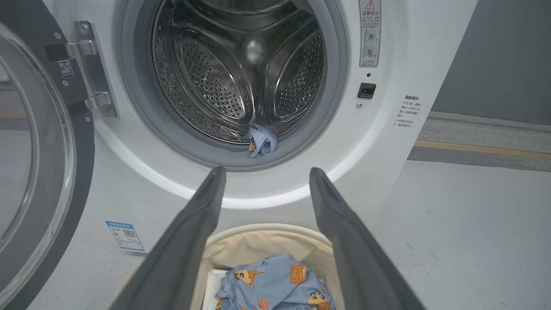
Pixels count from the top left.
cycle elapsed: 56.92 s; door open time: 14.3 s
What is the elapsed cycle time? 56.92 s
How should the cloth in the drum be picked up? Pinch a fold and lift gently
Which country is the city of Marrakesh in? Marrakesh is in Morocco.
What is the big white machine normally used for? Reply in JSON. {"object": "washing machine", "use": "washing clothes"}
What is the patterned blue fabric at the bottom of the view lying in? It is lying in a beige basket.
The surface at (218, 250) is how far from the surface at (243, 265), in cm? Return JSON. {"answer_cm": 7.0}
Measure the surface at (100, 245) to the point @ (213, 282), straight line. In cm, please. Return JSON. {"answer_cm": 44.3}
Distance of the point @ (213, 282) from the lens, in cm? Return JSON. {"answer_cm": 43.2}
